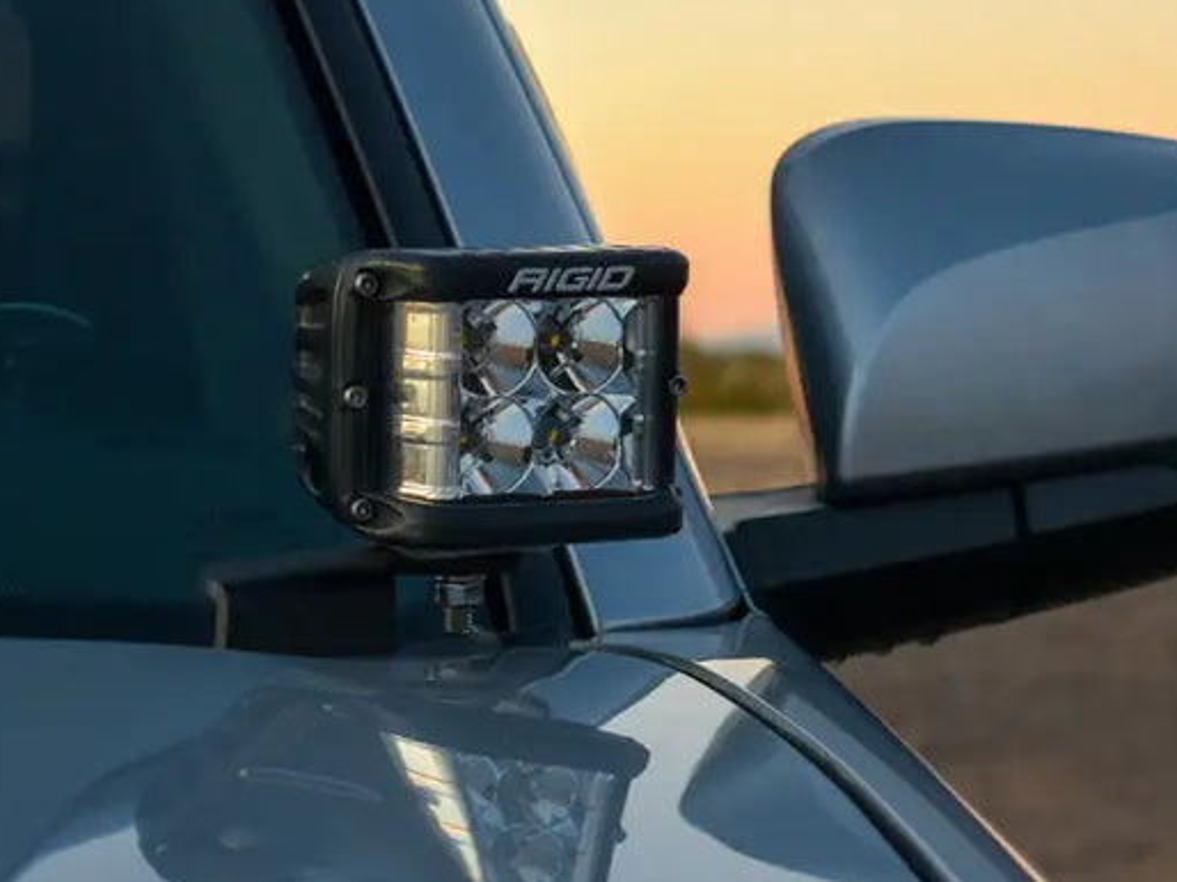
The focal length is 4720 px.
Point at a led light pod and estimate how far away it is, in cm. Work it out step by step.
Position in the image: (493, 395)
Endpoints: (296, 395), (672, 395)
Size in pixels = 672 - 296 = 376 px
True size ~ 12.6 cm
Distance from the camera = focal length * true size / size in pixels = 4720 * 12.6 / 376 = 158.2 cm
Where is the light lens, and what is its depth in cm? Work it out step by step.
Position in the image: (523, 397)
Endpoints: (392, 411), (651, 386)
Size in pixels = sqrt((651 - 392)**2 + (411 - 386)**2) = 260 px
True size ~ 8.7 cm
Distance from the camera = focal length * true size / size in pixels = 4720 * 8.7 / 260 = 157.9 cm
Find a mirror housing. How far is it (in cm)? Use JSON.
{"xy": [1047, 369], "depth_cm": 190.4}
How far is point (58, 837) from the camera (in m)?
1.41
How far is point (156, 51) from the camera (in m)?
1.80
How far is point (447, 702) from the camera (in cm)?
157.0
